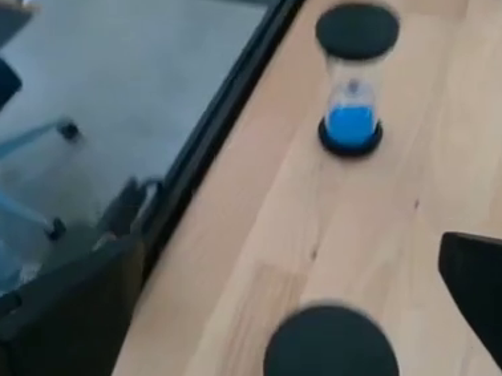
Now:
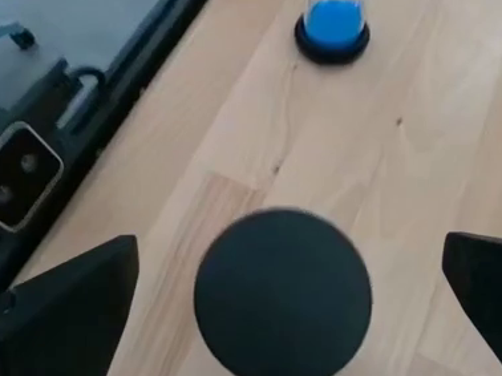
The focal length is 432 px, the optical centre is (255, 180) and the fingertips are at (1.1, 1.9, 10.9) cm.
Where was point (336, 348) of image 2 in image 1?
out of view
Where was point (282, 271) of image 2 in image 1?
[326, 356]
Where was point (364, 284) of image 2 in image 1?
[391, 361]
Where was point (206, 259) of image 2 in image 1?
[267, 353]
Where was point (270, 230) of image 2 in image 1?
[314, 324]
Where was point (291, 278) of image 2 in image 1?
[334, 361]
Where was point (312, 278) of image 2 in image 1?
[350, 359]
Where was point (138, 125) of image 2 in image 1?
[193, 223]
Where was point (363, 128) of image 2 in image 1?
[385, 212]
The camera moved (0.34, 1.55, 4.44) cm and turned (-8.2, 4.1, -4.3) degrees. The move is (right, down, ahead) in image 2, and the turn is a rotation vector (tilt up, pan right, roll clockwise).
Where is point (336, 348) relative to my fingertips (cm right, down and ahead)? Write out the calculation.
Same point in image 1: out of view, so can't triangulate
Estimated depth ≈ 10.6 cm
Right of the camera = (x - centre x) · depth / focal length = (336 - 255) · 10.6 / 432 = 2.0 cm
Down from the camera = (y - centre y) · depth / focal length = (348 - 180) · 10.6 / 432 = 4.1 cm
From the fingertips = (right, down, depth) - fingertips = (2.0, 4.1, 10.6) - (1.1, 1.9, 10.9) = (0.9, 2.2, -0.3) cm
Between the fingers? no
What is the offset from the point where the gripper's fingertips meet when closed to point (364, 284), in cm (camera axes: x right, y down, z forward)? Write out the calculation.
Same point in image 1: (391, 361)
Lens distortion: small
With the camera's turn undone = (391, 361) rotated by (8.2, -4.1, 4.3) degrees = (341, 297)
Parallax in x = 341 - 364 = -23 px
Pixels from centre = 341 - 255 = 86 px
Depth = (focal length · move right - pixels from centre · move ahead) / parallax = (432 · 0.34 - 86 · 4.44) / (-23) = (146.88 - 381.84) / (-23) = -234.96 / (-23) = 10.2 cm
Right of the camera = (x - centre x) · depth / focal length = (364 - 255) · 10.2 / 432 = 2.6 cm
Down from the camera = (y - centre y) · depth / focal length = (284 - 180) · 10.2 / 432 = 2.5 cm
From the fingertips = (right, down, depth) - fingertips = (2.6, 2.5, 10.2) - (1.1, 1.9, 10.9) = (1.5, 0.6, -0.7) cm
Between the fingers? yes
